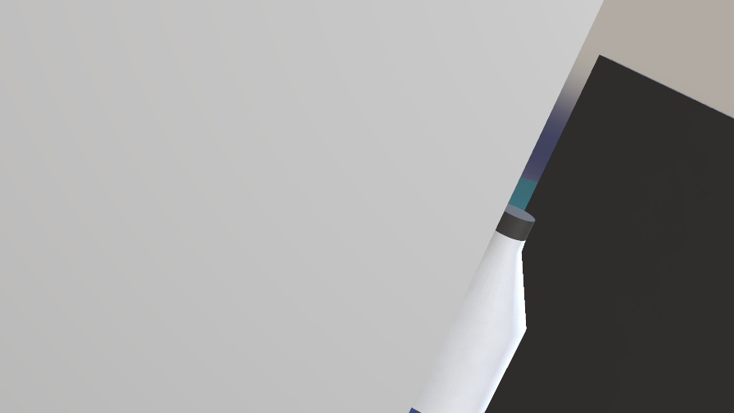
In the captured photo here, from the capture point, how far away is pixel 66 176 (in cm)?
42.5

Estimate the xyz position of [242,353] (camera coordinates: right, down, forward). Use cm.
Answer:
(-6.9, 8.2, 47.3)

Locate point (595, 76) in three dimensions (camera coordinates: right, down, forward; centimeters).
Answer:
(31.7, -18.1, 118.3)

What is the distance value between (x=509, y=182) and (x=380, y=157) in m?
0.072

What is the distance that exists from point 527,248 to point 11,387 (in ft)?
2.875

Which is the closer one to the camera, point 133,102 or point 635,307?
point 133,102

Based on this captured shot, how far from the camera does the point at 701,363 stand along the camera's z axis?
35.42 inches

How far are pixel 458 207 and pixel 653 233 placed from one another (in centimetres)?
62.4

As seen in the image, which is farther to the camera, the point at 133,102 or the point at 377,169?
the point at 377,169

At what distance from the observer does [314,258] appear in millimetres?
458

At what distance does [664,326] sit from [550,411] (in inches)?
8.41

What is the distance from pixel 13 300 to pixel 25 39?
5.42 inches

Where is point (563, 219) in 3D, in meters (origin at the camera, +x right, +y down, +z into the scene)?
(0.270, 0.017, 1.170)

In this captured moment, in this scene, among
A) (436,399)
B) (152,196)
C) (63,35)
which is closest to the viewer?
(63,35)

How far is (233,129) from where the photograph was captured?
1.402 feet

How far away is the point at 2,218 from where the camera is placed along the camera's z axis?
16.89 inches

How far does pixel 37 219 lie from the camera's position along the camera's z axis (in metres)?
0.431

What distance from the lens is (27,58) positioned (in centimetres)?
40.3

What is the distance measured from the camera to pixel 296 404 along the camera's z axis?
0.489 metres

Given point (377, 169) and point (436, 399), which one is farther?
point (436, 399)

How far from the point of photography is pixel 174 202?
17.21 inches

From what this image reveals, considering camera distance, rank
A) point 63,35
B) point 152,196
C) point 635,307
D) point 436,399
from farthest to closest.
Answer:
point 635,307
point 436,399
point 152,196
point 63,35

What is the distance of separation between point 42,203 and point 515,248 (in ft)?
1.077
